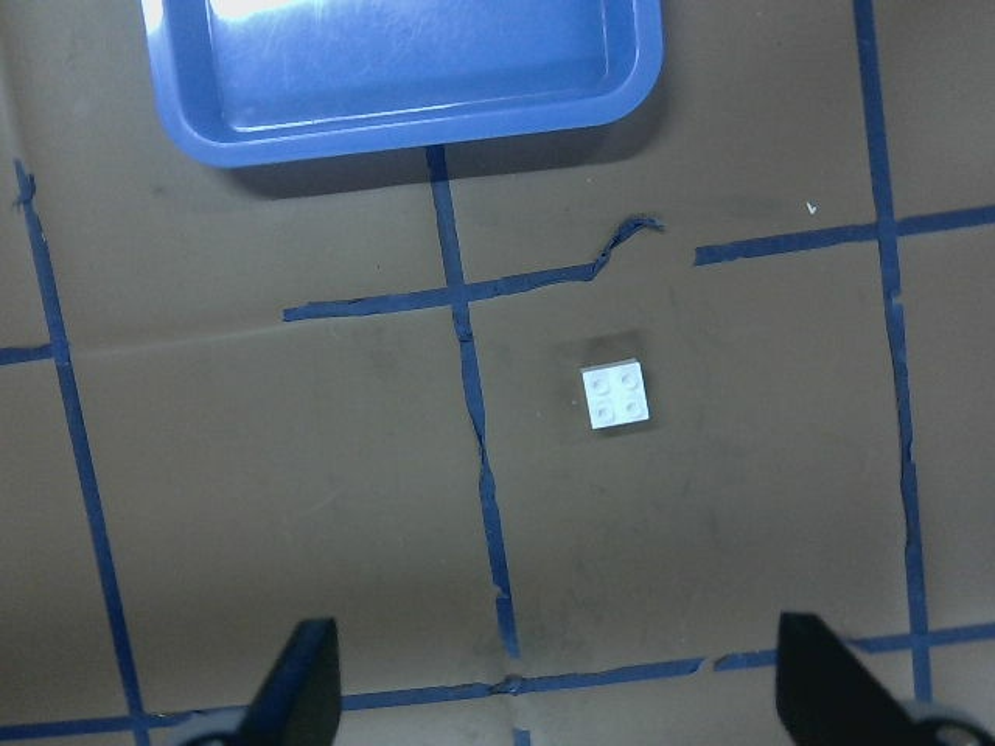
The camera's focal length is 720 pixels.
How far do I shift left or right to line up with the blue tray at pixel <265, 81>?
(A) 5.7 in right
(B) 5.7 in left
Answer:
(B)
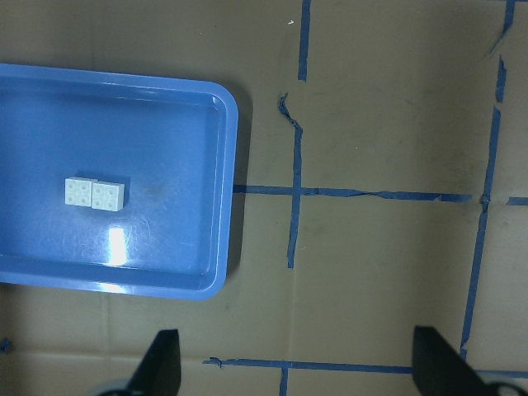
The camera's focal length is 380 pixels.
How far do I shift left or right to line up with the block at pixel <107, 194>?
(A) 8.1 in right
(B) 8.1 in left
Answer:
(B)
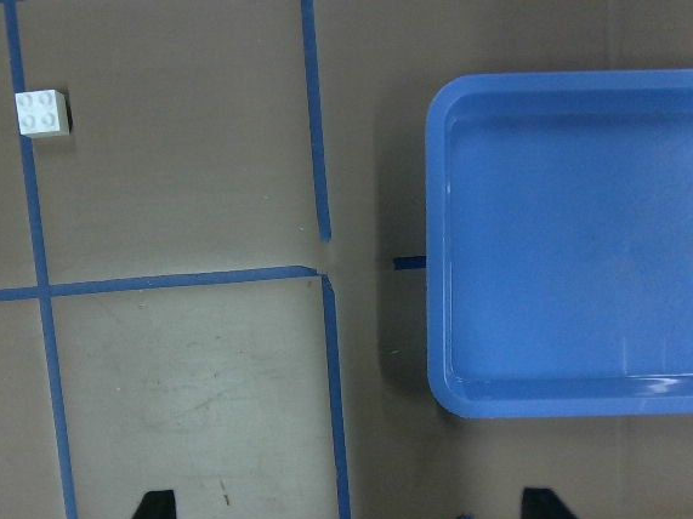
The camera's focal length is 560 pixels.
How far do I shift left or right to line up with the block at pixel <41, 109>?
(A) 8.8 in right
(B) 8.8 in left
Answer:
(B)
